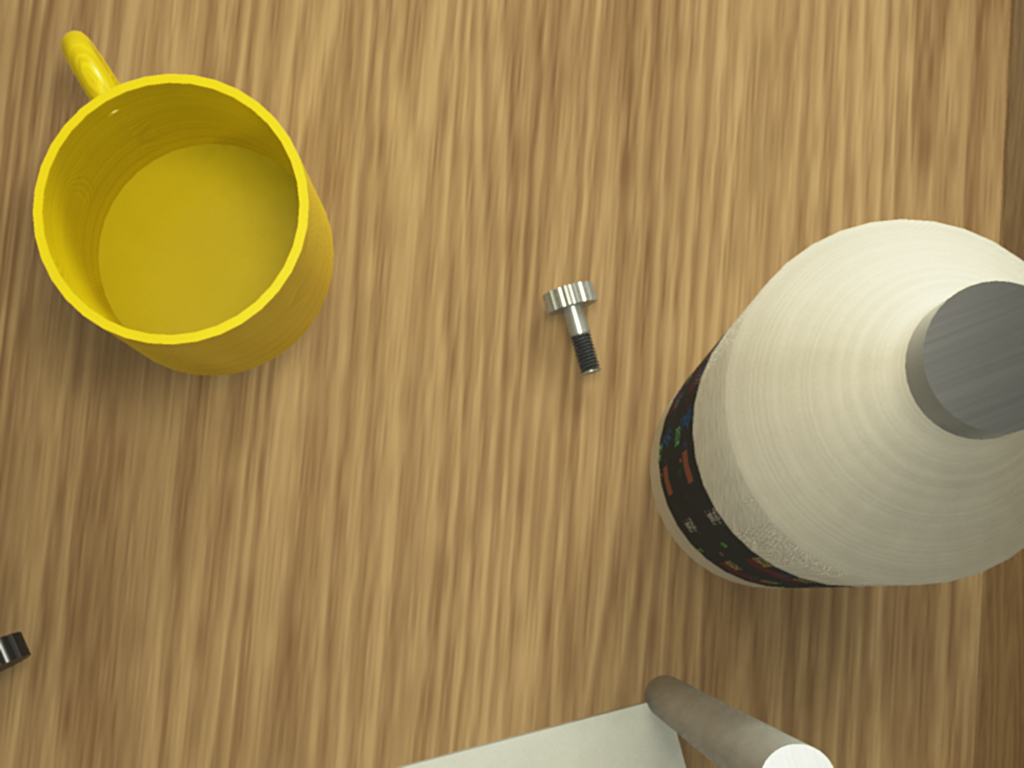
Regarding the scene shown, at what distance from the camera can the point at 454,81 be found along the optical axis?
67.2 cm

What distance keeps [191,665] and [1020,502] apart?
34.7cm

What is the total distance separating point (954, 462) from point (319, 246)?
0.977 ft

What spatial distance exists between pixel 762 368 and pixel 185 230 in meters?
0.312

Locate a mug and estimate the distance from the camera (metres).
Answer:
(181,219), 0.662 metres

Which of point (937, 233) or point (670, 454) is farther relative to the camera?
point (670, 454)

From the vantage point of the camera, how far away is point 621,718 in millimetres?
637

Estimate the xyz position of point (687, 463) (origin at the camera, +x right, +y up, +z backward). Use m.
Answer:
(0.052, -0.023, -0.522)

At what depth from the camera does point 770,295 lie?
16.65 inches

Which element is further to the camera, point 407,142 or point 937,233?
point 407,142

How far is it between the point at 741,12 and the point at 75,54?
24.9 centimetres

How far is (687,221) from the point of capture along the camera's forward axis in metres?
0.666

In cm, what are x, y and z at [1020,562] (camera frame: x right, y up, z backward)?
(39.7, -13.9, -138.5)

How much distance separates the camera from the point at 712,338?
661 mm

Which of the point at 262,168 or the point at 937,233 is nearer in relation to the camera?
the point at 937,233

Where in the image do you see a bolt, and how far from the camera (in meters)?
(576, 320), 0.648 meters

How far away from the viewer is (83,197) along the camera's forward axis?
0.627 m

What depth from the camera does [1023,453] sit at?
38.1 centimetres

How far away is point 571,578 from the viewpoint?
2.134 ft
